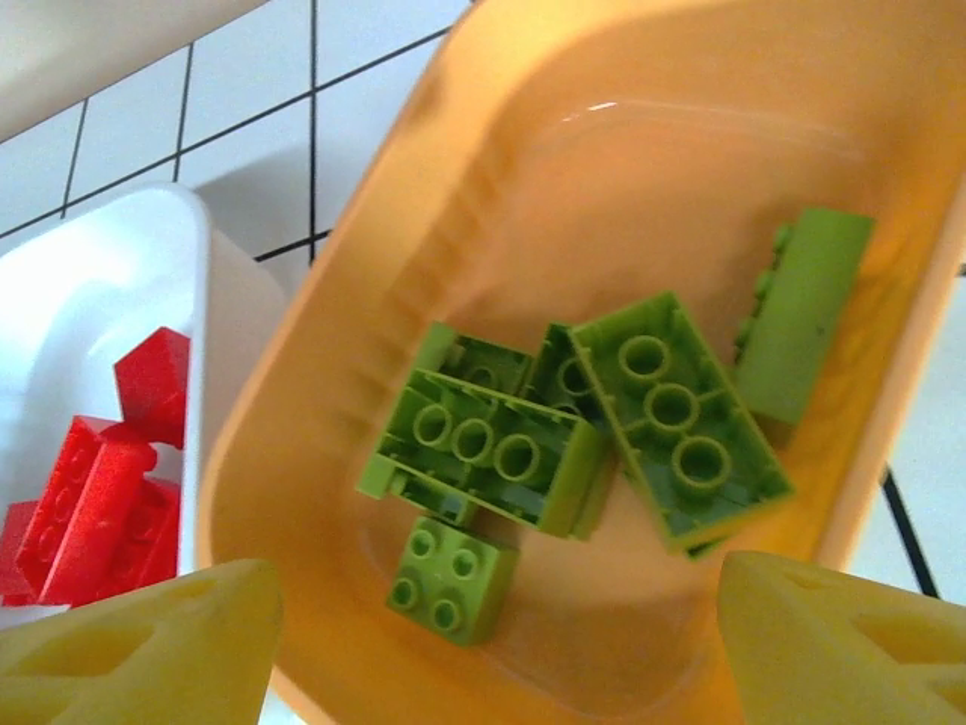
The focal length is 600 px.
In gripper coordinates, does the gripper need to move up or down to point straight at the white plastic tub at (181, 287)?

To aim directly at the white plastic tub at (181, 287), the end effector must shift, in its own frame, down.

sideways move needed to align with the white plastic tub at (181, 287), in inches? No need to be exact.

That's 6in left.

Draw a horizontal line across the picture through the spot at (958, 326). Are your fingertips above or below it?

The fingertips appear below the spot at (958, 326) in the picture.

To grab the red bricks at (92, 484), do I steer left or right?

That's left.

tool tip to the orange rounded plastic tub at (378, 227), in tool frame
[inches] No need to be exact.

The orange rounded plastic tub at (378, 227) is 2in left, 1in up and 5in forward.

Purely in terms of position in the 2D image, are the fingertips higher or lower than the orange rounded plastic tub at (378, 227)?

In the 2D image, the fingertips appear lower than the orange rounded plastic tub at (378, 227).

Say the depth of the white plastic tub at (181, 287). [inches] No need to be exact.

It's 12in away.

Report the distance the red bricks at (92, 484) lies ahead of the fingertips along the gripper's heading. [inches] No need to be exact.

Around 4in to go.

